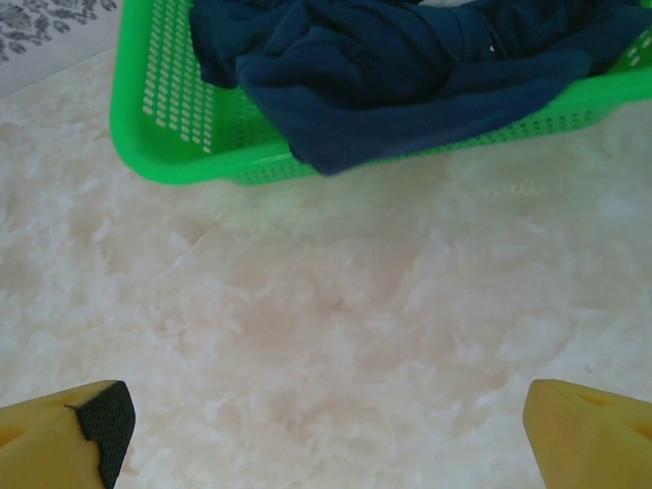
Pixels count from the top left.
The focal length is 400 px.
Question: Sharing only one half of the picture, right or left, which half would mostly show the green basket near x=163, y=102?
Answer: left

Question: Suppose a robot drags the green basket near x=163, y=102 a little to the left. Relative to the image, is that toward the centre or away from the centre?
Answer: away from the centre

